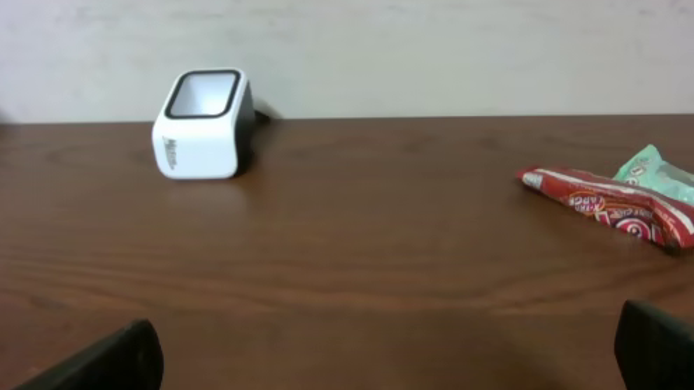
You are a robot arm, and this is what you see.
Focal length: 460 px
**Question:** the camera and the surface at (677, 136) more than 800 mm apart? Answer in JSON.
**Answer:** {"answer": false}

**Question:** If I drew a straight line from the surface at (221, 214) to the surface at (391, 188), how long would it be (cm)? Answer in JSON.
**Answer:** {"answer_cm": 16.7}

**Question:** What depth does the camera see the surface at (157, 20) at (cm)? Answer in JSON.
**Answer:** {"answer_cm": 57.0}

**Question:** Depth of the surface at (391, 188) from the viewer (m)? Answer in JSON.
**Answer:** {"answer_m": 0.460}

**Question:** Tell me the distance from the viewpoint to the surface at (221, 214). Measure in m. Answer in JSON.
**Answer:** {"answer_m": 0.440}

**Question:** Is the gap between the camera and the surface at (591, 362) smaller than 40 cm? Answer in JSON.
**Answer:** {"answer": true}

